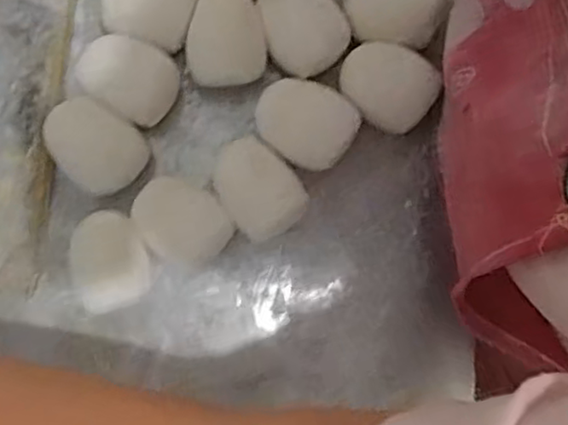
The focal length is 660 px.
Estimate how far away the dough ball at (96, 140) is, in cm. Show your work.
Opposite edges: (52, 109), (134, 180)
Actual size ≈ 7.3 cm
Size in the image = sqrt((134 - 52)^2 + (180 - 109)^2) = 108 px
Distance from the camera = focal length * actual size / size in the image = 660 * 7.3 / 108 = 44.6 cm
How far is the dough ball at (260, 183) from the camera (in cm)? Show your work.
Opposite edges: (226, 145), (288, 229)
Actual size ≈ 6.9 cm
Size in the image = sqrt((288 - 226)^2 + (229 - 145)^2) = 104 px
Distance from the camera = focal length * actual size / size in the image = 660 * 6.9 / 104 = 43.8 cm
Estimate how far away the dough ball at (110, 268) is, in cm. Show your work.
Opposite edges: (108, 210), (108, 312)
Actual size ≈ 6.5 cm
Size in the image = 312 - 210 = 102 px
Distance from the camera = focal length * actual size / size in the image = 660 * 6.5 / 102 = 42.1 cm
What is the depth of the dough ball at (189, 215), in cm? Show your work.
Opposite edges: (145, 185), (216, 256)
Actual size ≈ 6.6 cm
Size in the image = sqrt((216 - 145)^2 + (256 - 185)^2) = 100 px
Distance from the camera = focal length * actual size / size in the image = 660 * 6.6 / 100 = 43.6 cm
